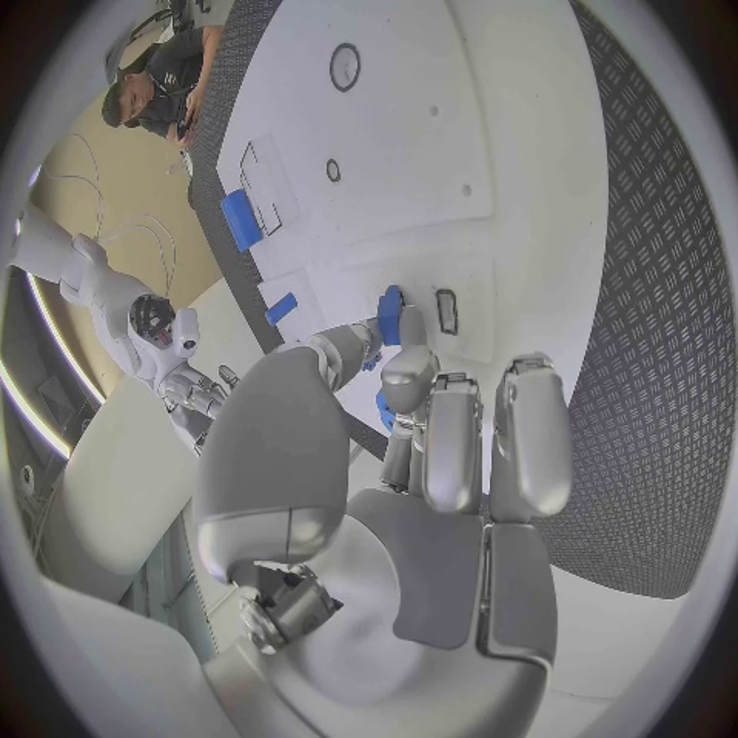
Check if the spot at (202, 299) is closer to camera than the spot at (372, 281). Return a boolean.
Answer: false
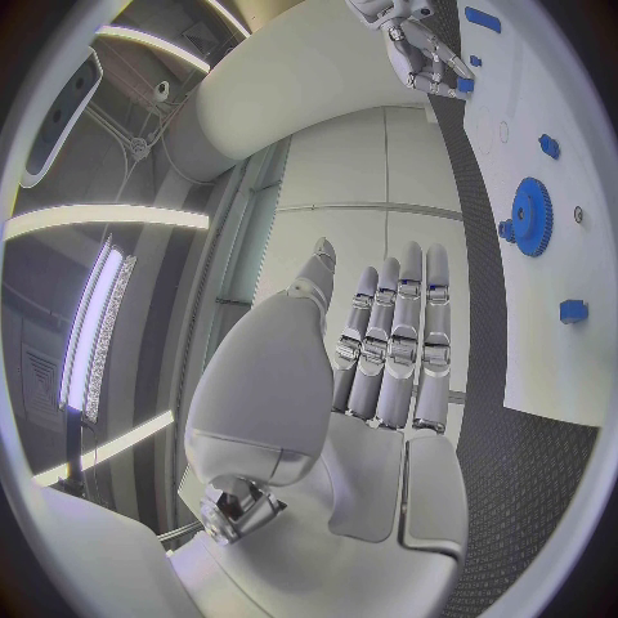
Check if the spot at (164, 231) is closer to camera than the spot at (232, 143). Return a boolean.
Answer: false
